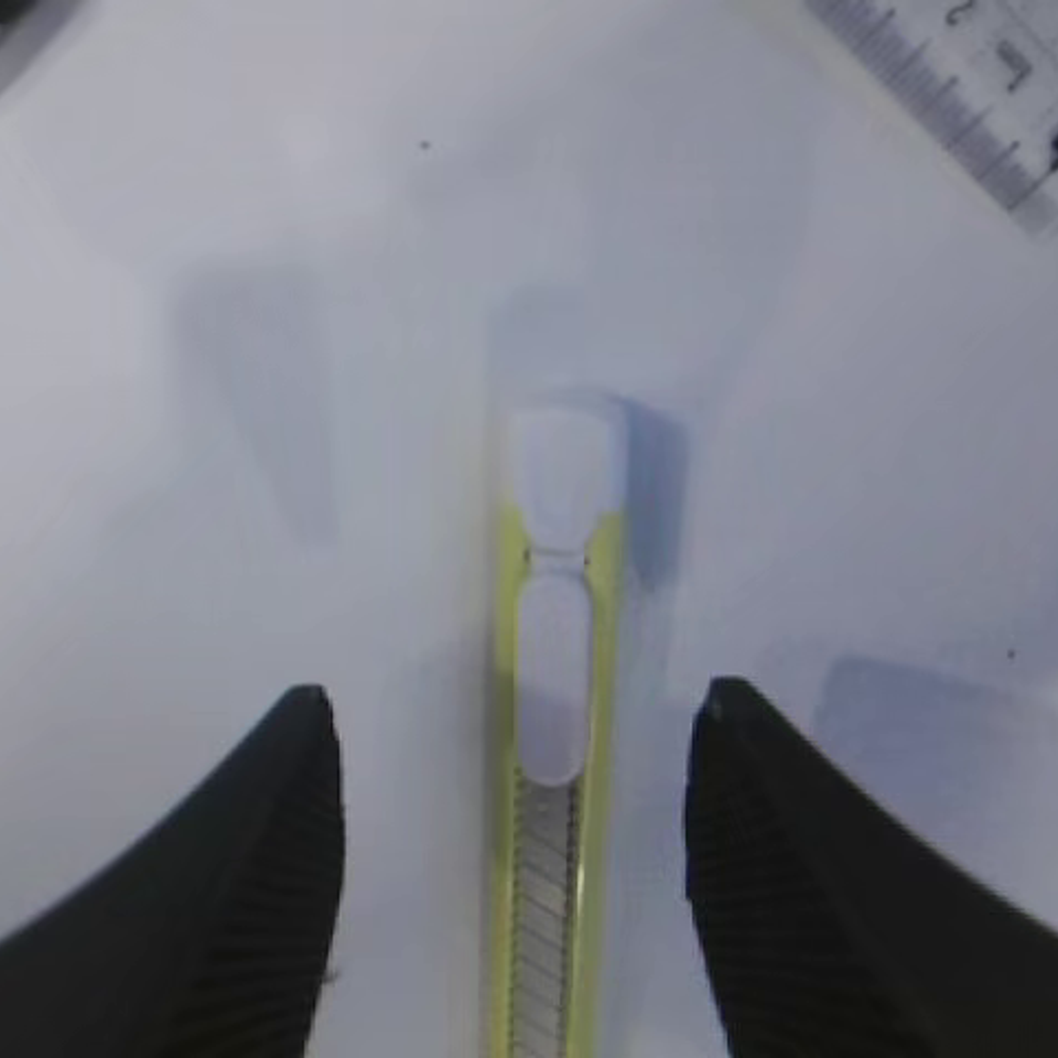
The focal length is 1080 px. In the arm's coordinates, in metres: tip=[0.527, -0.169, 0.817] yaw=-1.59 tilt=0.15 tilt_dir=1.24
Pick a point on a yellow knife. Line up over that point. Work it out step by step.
Yellow knife: at (552, 730)
Where the gripper would land: (517, 667)
Error right in the image ≈ 0.004 m
Error up in the image ≈ -0.009 m
Image right, in the arm's axes = (cos(yaw), sin(yaw)) = (cos(-1.59), sin(-1.59)) = (-0.019, -1.000)
Image up, in the arm's axes = (-sin(yaw), cos(yaw)) = (1.000, -0.019)
Move = error right * image right + error up * image up = 0.004 * (-0.019, -1.000) + (-0.009) * (1.000, -0.019) = (-0.009, -0.004) m
Target = tip + move = (0.527, -0.169) + (-0.009, -0.004) = (0.518, -0.173) m
Distance to move = sqrt((-0.009)^2 + (-0.004)^2) = 0.010 m
Lined up already (within 0.02 m)? 0.010 < 0.02, so yes
